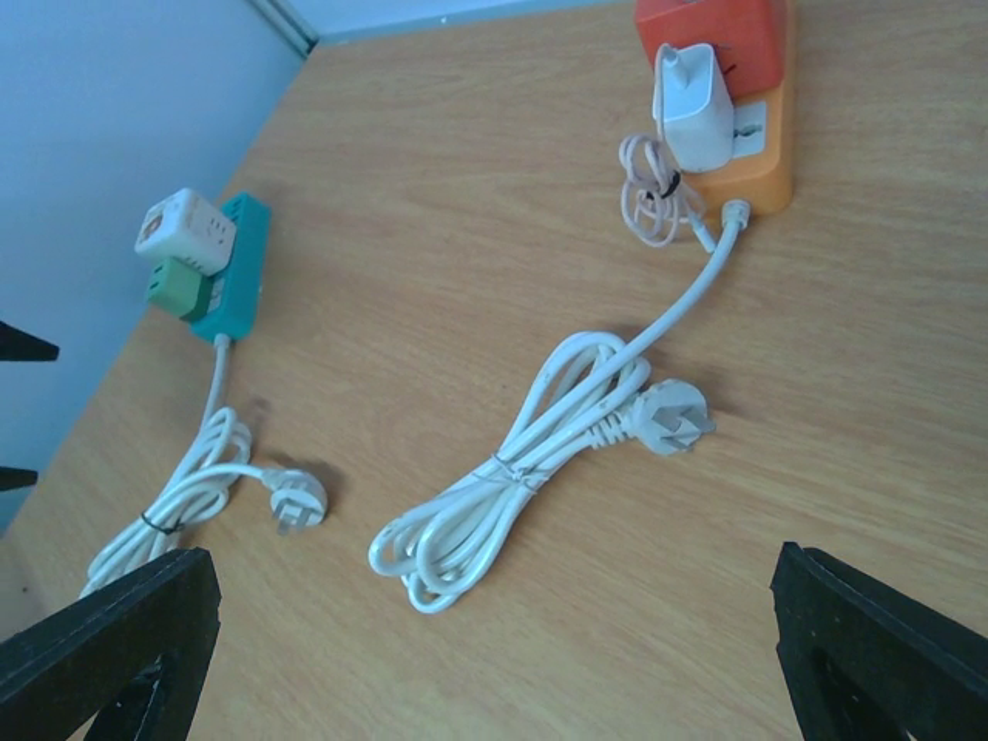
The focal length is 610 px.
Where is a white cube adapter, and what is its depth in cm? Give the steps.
Location: (187, 230)
Edge pixels: (146, 217), (232, 245)
Span in pixels = sqrt((232 - 146)^2 + (245 - 217)^2) = 90 px
True span ≈ 7.6 cm
Distance from the camera = focal length * true span / span in pixels = 610 * 7.6 / 90 = 51.5 cm
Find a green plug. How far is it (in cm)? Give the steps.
Location: (179, 289)
Edge pixels: (168, 312), (192, 267)
Span in pixels = sqrt((192 - 168)^2 + (312 - 267)^2) = 51 px
True span ≈ 4.4 cm
Distance from the camera = focal length * true span / span in pixels = 610 * 4.4 / 51 = 52.6 cm
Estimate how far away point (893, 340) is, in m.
0.257
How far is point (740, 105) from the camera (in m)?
0.310
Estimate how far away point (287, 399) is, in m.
0.468
